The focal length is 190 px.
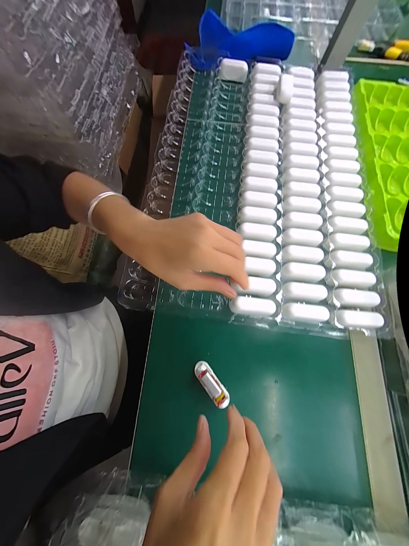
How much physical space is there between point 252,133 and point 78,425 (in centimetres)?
53.7

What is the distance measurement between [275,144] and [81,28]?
2.147 ft

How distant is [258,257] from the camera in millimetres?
288

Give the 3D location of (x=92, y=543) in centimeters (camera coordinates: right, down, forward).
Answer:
(-11.2, 27.1, 18.6)

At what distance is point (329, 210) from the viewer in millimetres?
316

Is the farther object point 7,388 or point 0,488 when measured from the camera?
point 7,388

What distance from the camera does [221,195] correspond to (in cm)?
34.8

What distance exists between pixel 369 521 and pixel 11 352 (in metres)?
0.427

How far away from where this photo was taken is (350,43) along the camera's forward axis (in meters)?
0.392

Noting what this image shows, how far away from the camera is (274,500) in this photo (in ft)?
0.456

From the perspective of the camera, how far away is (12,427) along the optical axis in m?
0.174

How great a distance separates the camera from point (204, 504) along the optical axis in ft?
0.387

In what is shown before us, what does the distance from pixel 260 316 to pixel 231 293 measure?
0.079m

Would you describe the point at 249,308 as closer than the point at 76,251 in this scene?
Yes

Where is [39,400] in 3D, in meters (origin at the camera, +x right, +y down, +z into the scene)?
(-0.180, 0.138, 0.202)

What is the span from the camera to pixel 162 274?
0.193 meters

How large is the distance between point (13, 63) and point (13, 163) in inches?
16.38

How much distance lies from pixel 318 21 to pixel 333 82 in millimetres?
226

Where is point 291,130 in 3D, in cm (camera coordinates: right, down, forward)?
(17.1, -27.9, 36.3)

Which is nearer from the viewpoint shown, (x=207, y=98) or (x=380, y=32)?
(x=207, y=98)

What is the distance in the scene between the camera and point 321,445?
333mm

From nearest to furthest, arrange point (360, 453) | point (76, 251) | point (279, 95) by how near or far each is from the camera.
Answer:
point (360, 453) → point (279, 95) → point (76, 251)

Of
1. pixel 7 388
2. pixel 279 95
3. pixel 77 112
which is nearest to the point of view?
pixel 7 388
